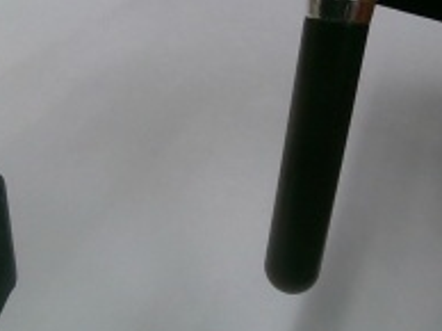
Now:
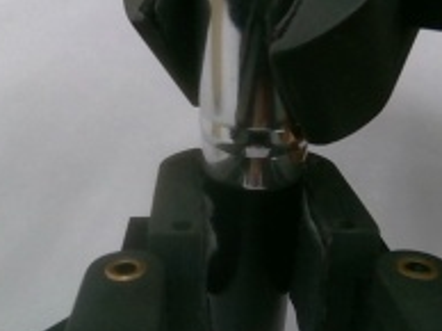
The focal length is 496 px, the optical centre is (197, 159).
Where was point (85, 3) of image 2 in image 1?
[154, 9]
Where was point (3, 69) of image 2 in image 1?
[88, 63]
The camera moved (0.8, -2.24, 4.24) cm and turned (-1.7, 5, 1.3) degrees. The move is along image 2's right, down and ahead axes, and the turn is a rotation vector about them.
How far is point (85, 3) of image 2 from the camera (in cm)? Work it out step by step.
Same point in image 1: (154, 9)
Lens distortion: small
With the camera's turn undone = (154, 9) rotated by (1.7, -5, -1.3) degrees = (106, -8)
Shift in x = 106 - 85 = 21 px
Pixels from centre = 106 - 197 = -91 px
Depth = (focal length * move right - pixels from centre * move ahead) / shift = (496 * 0.8 - (-91) * 4.24) / 21 = (396.8 - (-385.84)) / 21 = 782.64 / 21 = 37.3 cm
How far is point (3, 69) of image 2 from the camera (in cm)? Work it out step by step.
Same point in image 1: (88, 63)
Lens distortion: small
With the camera's turn undone = (88, 63) rotated by (1.7, -5, -1.3) degrees = (38, 48)
Shift in x = 38 - 3 = 35 px
Pixels from centre = 38 - 197 = -159 px
Depth = (focal length * move right - pixels from centre * move ahead) / shift = (496 * 0.8 - (-159) * 4.24) / 35 = (396.8 - (-674.16)) / 35 = 1070.96 / 35 = 30.6 cm
